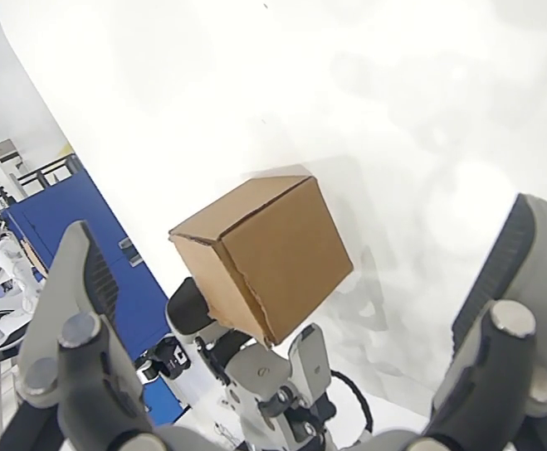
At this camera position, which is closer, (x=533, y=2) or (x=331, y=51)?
(x=533, y=2)

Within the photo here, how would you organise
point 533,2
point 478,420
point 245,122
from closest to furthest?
point 478,420, point 533,2, point 245,122

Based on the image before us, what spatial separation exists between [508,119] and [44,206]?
4.393ft

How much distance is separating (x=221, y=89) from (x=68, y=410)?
9.97 inches

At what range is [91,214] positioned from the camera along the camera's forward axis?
1.296m

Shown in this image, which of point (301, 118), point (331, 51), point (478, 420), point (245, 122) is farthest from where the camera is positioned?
point (245, 122)

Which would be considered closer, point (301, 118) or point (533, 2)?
point (533, 2)

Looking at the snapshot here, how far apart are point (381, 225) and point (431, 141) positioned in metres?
0.068

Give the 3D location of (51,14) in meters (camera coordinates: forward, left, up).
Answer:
(0.441, 0.254, 0.245)

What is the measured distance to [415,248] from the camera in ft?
0.764

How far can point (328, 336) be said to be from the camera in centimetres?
36.5

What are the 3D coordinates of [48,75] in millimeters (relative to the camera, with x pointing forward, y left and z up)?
(577, 331, 223)

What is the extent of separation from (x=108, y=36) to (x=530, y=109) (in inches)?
14.37

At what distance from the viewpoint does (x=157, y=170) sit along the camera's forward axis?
45.6 cm

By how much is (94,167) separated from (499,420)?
68.9cm

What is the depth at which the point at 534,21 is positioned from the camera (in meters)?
0.131

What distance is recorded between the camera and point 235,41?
0.248 meters

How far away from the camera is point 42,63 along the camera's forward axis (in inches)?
22.21

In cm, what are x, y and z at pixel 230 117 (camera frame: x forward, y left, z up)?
(29.5, 2.8, 8.1)

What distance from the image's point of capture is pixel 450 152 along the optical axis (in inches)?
7.18

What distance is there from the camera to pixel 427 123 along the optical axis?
18.2cm

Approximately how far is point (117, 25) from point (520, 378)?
1.274 feet
